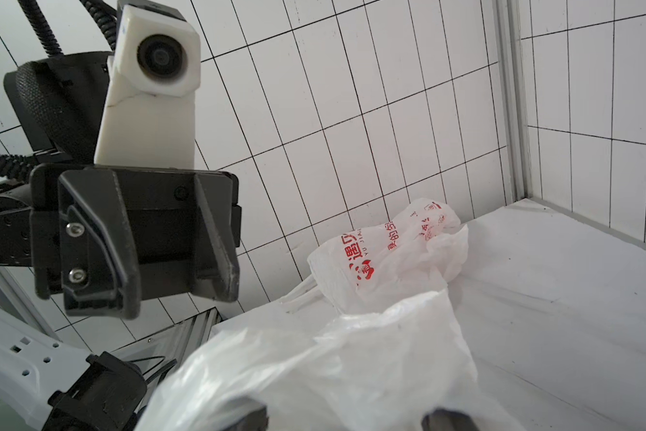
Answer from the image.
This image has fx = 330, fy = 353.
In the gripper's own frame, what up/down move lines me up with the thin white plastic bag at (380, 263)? Go 224 mm down.
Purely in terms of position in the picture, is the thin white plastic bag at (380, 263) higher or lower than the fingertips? In the picture, the thin white plastic bag at (380, 263) appears higher than the fingertips.
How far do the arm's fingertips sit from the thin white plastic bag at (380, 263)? 431 mm in a straight line.
